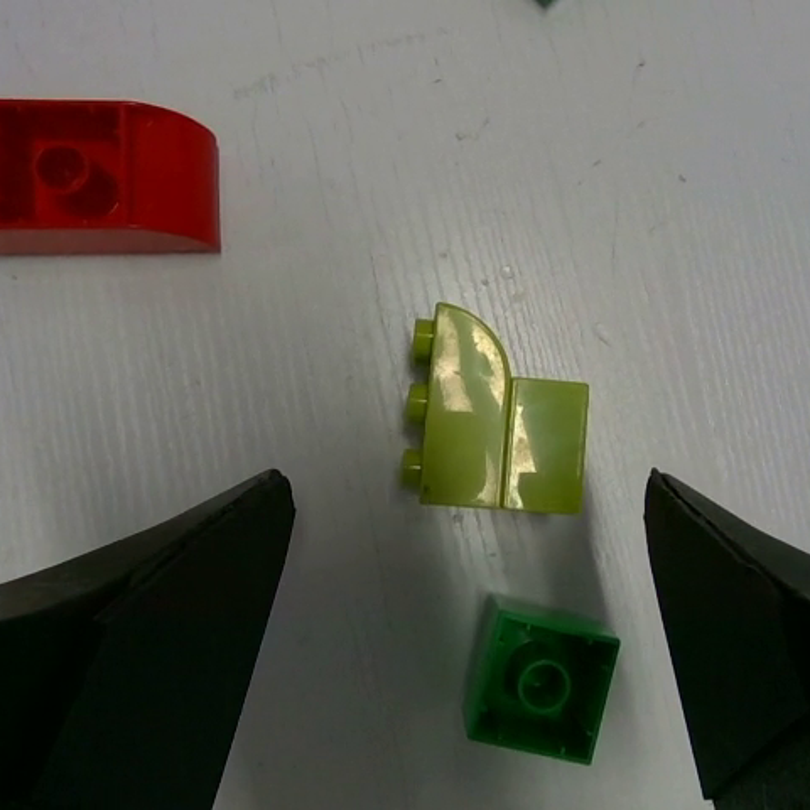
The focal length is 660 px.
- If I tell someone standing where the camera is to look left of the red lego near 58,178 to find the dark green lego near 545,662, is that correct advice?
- no
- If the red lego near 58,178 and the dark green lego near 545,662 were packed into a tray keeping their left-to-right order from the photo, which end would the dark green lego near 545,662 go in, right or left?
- right
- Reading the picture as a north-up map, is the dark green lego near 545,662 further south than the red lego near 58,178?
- yes
